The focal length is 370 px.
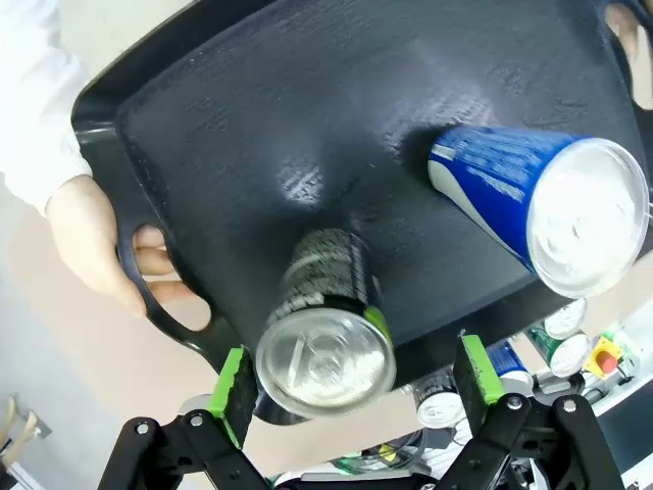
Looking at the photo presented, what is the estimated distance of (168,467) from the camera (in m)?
0.093

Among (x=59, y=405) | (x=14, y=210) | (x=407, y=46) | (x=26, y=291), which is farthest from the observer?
(x=59, y=405)

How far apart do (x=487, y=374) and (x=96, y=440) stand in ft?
8.846

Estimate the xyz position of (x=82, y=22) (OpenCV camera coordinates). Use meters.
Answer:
(-1.014, -0.937, 1.088)

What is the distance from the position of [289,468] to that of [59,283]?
1.606 feet

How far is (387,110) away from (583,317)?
0.265 m

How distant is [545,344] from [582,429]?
0.952 ft

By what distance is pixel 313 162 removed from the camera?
9.94 inches

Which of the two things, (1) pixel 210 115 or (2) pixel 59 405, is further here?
(2) pixel 59 405

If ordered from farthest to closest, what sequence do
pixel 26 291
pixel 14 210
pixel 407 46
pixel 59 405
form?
pixel 59 405 > pixel 14 210 > pixel 26 291 > pixel 407 46

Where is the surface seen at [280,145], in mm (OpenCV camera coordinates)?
(-32, -71, 250)

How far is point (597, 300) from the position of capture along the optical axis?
438 mm

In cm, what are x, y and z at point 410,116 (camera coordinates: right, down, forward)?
(5.8, -9.0, 23.8)

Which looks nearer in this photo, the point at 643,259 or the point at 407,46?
the point at 407,46

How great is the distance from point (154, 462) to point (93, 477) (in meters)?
3.174

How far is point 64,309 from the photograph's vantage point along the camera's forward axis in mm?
484

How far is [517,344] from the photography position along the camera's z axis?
18.34 inches

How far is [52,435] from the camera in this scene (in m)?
1.962

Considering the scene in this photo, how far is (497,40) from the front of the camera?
21.5 cm

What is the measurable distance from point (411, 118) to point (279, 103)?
92 millimetres

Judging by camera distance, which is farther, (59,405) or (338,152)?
(59,405)

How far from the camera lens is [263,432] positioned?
21.19 inches

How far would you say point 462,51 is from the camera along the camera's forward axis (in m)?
0.220
